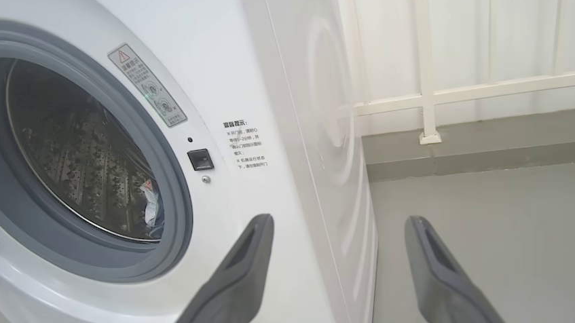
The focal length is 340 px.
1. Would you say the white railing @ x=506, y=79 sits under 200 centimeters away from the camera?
Yes
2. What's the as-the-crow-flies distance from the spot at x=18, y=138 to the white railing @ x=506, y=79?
127.3 centimeters
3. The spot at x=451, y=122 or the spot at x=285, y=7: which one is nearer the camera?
The spot at x=285, y=7
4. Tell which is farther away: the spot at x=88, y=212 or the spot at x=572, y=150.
The spot at x=572, y=150
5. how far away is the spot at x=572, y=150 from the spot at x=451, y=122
41.5 centimeters
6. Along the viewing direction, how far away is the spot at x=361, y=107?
120.8 centimeters
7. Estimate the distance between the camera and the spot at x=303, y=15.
39.8 centimeters
